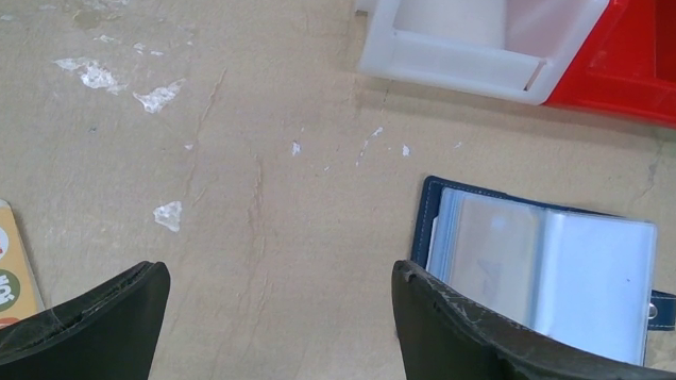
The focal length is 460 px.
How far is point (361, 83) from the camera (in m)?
0.293
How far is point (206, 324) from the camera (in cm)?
26.0
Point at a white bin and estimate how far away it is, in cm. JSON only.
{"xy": [477, 28], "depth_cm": 30.9}
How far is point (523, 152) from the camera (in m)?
0.308
